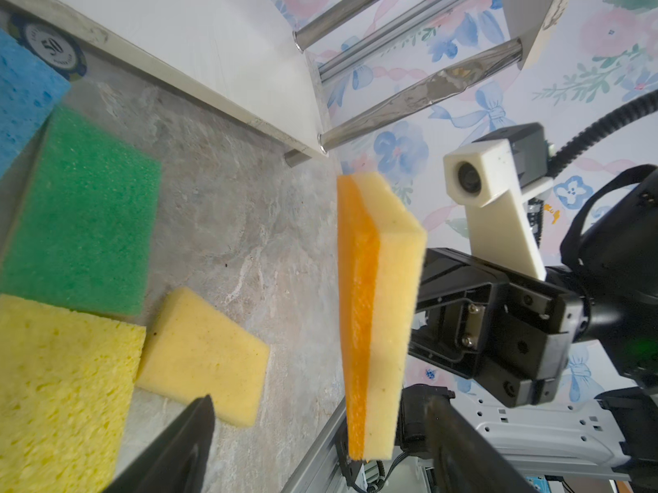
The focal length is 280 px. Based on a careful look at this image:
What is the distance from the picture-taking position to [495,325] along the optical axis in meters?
0.17

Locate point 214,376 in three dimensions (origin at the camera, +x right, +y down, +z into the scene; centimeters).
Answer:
(-9.4, 10.0, 22.2)

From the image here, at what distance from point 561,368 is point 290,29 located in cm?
50.5

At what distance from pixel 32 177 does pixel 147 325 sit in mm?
110

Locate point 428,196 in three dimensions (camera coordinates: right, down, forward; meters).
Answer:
(0.254, -0.117, 0.721)

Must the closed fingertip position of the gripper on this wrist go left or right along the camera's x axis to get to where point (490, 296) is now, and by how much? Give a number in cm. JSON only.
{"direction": "right", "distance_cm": 9.8}

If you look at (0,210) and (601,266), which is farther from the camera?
(601,266)

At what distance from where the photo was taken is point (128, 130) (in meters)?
0.23

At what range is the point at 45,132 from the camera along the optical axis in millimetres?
165

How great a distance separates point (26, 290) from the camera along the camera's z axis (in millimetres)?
134

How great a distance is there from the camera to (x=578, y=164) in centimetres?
59.8

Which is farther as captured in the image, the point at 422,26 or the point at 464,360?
the point at 422,26

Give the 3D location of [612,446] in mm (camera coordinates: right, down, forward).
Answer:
(349, 230, 346)

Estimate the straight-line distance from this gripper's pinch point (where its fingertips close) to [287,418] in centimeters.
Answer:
26.3

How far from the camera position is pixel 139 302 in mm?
183

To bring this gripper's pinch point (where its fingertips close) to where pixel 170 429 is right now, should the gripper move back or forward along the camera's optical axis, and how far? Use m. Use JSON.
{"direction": "back", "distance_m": 0.020}

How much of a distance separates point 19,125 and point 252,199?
0.22 metres

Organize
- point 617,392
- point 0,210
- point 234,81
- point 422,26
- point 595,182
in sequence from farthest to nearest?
point 422,26 → point 595,182 → point 617,392 → point 234,81 → point 0,210

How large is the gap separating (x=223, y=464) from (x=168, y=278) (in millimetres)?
155

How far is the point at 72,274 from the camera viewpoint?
6.02 inches

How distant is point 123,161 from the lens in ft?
0.64

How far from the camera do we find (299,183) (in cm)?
48.6

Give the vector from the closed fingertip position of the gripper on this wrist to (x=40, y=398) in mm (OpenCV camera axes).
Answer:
(-136, 16, 34)

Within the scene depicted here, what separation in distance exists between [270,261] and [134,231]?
0.591 feet

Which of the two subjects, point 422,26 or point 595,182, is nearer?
point 595,182

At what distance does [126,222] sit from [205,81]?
124 mm

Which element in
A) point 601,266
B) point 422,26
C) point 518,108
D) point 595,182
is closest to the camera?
point 601,266
